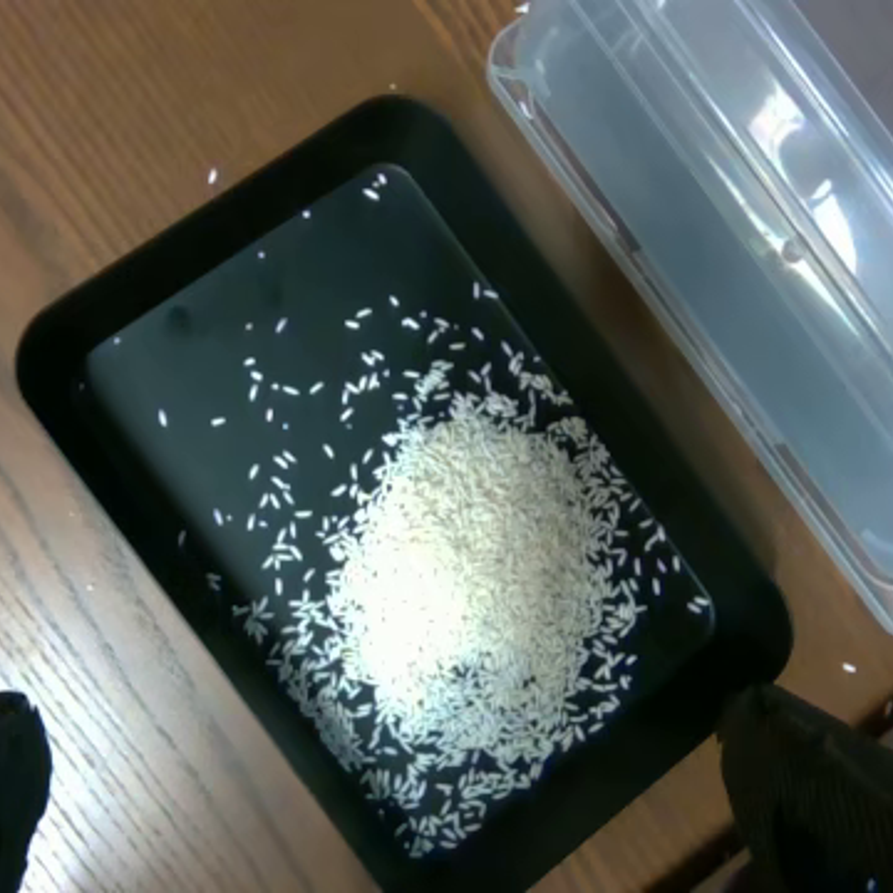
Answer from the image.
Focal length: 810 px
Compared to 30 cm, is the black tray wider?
no

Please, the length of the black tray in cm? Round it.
29 cm

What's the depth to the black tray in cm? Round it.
34 cm

